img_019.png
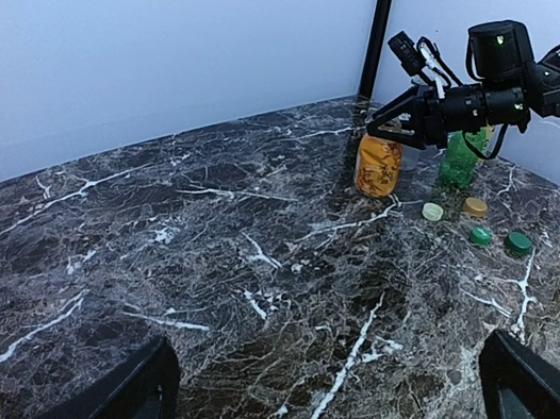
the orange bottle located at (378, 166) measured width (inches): 2.5
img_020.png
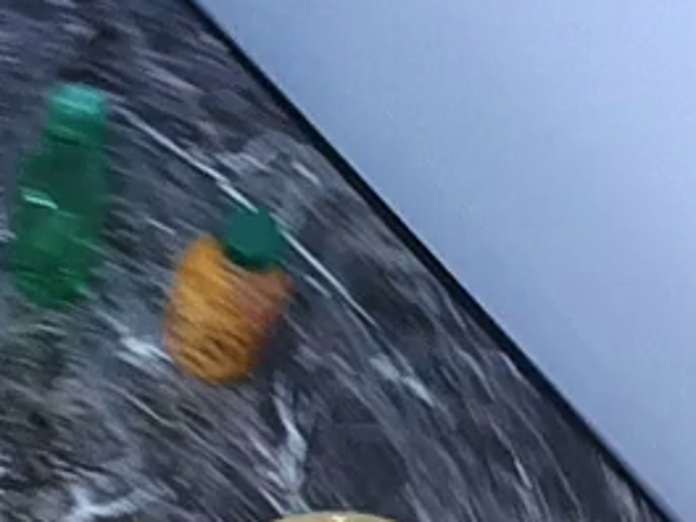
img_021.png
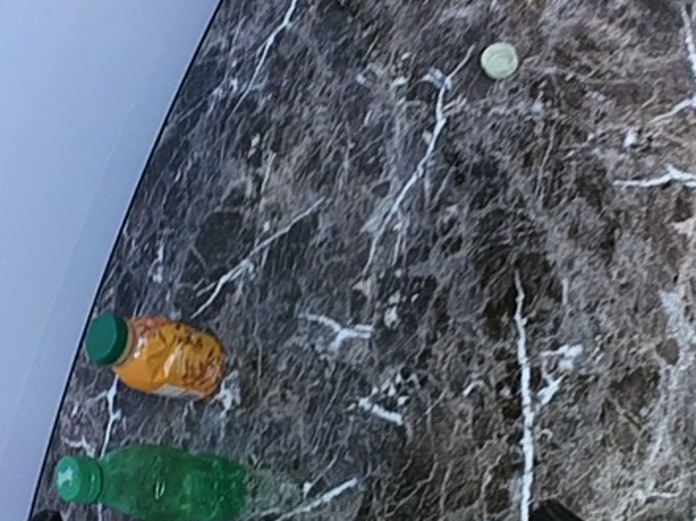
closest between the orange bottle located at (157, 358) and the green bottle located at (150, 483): green bottle
